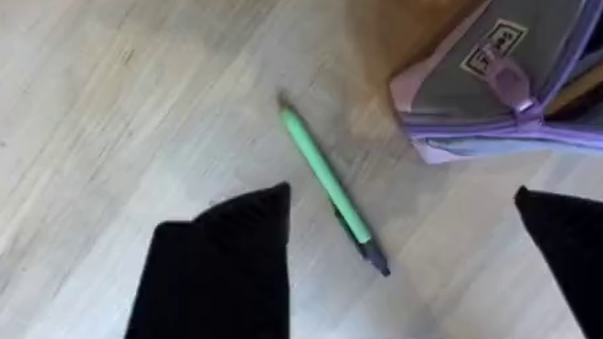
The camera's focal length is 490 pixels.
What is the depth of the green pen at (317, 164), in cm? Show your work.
True size ≈ 15.2 cm
Opposite edges: (278, 100), (386, 275)
Size in pixels = sqrt((386 - 278)^2 + (275 - 100)^2) = 206 px
Depth = focal length * true size / size in pixels = 490 * 15.2 / 206 = 36.2 cm
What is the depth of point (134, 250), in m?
0.345
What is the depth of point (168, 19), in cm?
32.0
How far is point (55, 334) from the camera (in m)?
0.350
